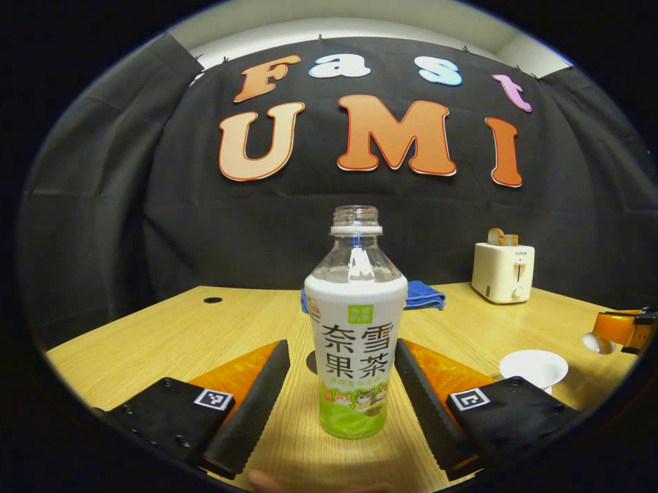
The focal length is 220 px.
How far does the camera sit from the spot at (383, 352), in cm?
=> 11.3 cm
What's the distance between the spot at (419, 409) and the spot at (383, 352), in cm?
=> 4.7 cm
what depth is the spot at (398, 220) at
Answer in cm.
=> 63.4 cm
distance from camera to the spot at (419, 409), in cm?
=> 7.3 cm
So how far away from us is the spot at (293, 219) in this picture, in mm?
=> 646 mm
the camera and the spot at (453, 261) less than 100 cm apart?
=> Yes
